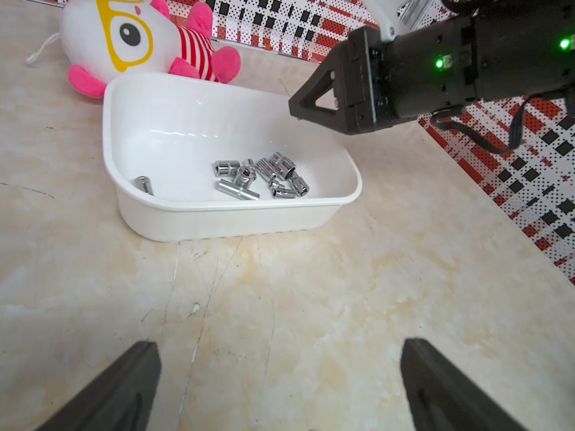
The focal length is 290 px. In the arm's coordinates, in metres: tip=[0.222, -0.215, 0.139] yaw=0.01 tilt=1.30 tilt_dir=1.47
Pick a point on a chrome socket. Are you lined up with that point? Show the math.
Chrome socket: pixel (228, 188)
Where the gripper would land if lowered straight down: (199, 430)
Offset right in the picture ≈ -0.010 m, ignoring height (the point only appears right of the landing spot because of the viewpoint)
Offset up in the picture ≈ 0.193 m
Picture right, in the arm's axes = (cos(yaw), sin(yaw)) = (cos(0.01), sin(0.01)) = (1.000, 0.010)
Picture up, in the arm's axes = (-sin(yaw), cos(yaw)) = (-0.010, 1.000)
Move = offset right × picture right + offset up × picture up = -0.010 × (1.000, 0.010) + 0.193 × (-0.010, 1.000) = (-0.012, 0.193) m
Target = tip + move = (0.222, -0.215) + (-0.012, 0.193) = (0.210, -0.022) m
Length of the move = √((-0.012)² + 0.193²) = 0.193 m
Lined up (within 0.02 m)? 0.193 ≥ 0.02, so no
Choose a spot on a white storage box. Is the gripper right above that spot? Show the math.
White storage box: pixel (177, 122)
Where the gripper would land if lowered straight down: (199, 430)
Offset right in the picture ≈ -0.081 m
Offset up in the picture ≈ 0.253 m
Picture right, in the arm's axes = (cos(yaw), sin(yaw)) = (cos(0.01), sin(0.01)) = (1.000, 0.010)
Picture up, in the arm's axes = (-sin(yaw), cos(yaw)) = (-0.010, 1.000)
Move = offset right × picture right + offset up × picture up = -0.081 × (1.000, 0.010) + 0.253 × (-0.010, 1.000) = (-0.084, 0.252) m
Target = tip + move = (0.222, -0.215) + (-0.084, 0.252) = (0.138, 0.037) m
Length of the move = √((-0.084)² + 0.252²) = 0.266 m
Lined up (within 0.02 m)? 0.266 ≥ 0.02, so no
